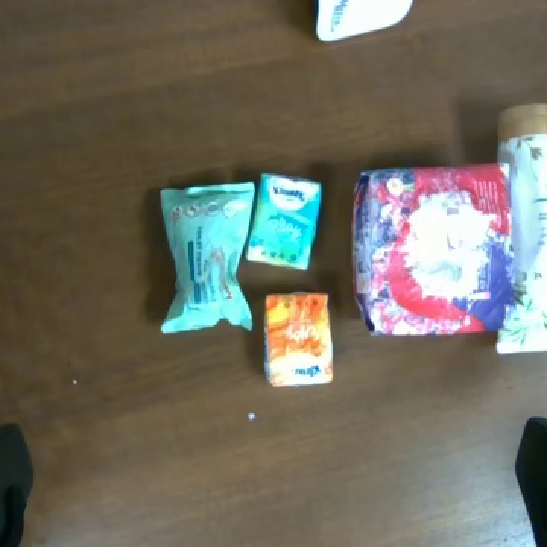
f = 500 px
- Is the pale green packet seen at (207, 211) right of the gripper or left of it?
- Left.
- What is the forward (approach-axis) distance from the jaw tips to the teal box seen at (287, 198) in inches?
- Approximately 13.0 inches.
- How far must I translate sideways so my jaws align with the orange packet seen at (298, 316) in inches?
- 0.6 inches right.
